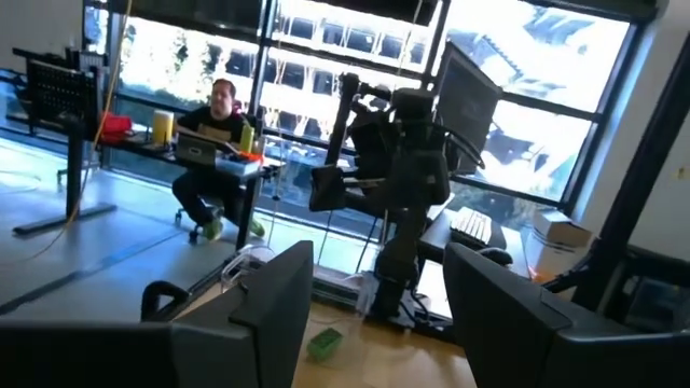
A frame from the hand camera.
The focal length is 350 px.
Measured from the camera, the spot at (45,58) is 1.91 metres away.
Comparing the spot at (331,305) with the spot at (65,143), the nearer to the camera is the spot at (331,305).
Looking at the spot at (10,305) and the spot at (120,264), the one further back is the spot at (120,264).
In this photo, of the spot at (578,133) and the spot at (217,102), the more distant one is the spot at (578,133).
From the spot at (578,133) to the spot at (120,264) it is 3.92 metres.
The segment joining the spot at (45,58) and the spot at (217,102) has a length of 0.91 metres.
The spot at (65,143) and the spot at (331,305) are 3.98 metres apart.
